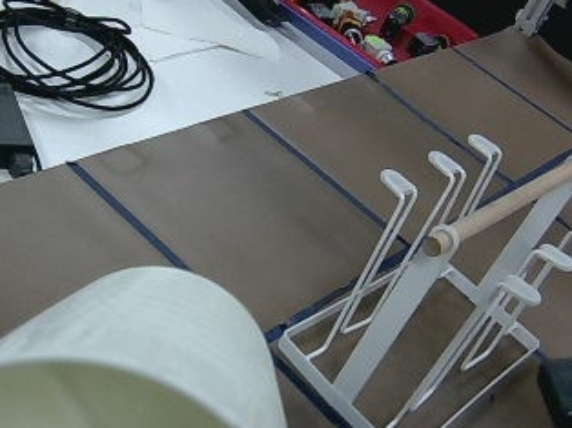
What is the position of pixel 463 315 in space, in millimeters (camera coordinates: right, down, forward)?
(160, 92, 773)

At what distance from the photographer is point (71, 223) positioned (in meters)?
0.670

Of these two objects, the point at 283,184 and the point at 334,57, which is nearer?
the point at 283,184

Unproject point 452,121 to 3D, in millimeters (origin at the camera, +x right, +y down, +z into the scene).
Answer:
(209, -117, 1070)

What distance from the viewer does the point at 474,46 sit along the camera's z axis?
128.3 centimetres

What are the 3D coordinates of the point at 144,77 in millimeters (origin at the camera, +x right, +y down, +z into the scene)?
(-172, -166, 1017)

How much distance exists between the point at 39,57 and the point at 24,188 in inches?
13.12

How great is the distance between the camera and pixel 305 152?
34.77 inches

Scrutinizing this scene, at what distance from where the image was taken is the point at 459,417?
67.6 centimetres

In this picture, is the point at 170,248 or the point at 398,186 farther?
the point at 170,248

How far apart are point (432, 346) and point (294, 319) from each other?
4.97 inches

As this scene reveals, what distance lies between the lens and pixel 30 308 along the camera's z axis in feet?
1.928

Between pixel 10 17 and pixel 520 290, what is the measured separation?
703 millimetres

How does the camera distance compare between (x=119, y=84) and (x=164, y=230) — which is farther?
(x=119, y=84)

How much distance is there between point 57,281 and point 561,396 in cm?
45.3

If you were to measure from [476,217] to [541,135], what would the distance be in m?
0.627

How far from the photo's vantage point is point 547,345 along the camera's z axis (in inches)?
31.12

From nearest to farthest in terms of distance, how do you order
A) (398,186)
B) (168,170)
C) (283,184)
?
1. (398,186)
2. (168,170)
3. (283,184)

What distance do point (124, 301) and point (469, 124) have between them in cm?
95.1

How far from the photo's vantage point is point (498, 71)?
124.6 centimetres

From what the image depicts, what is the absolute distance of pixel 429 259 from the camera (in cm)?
54.5

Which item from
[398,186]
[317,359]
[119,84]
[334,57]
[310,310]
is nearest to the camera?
[398,186]

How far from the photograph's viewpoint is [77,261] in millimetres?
640
